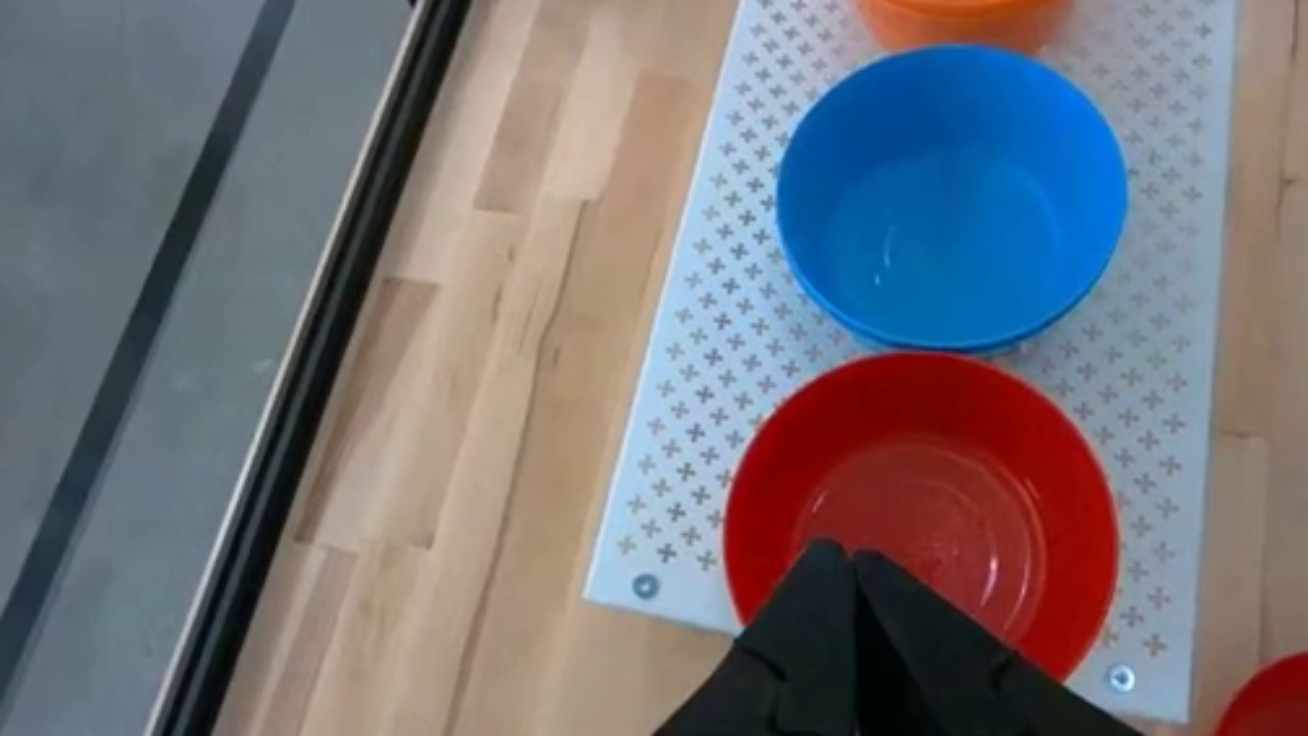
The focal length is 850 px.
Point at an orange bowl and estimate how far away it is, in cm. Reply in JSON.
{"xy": [1010, 3], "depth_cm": 31.1}
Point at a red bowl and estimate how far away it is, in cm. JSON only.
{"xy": [916, 459], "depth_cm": 29.3}
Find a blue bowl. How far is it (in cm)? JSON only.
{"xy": [950, 198], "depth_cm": 33.3}
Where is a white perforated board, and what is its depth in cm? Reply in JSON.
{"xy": [742, 339], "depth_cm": 34.0}
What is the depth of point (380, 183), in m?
0.54
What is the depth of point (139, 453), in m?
1.52
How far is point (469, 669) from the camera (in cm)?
45.3
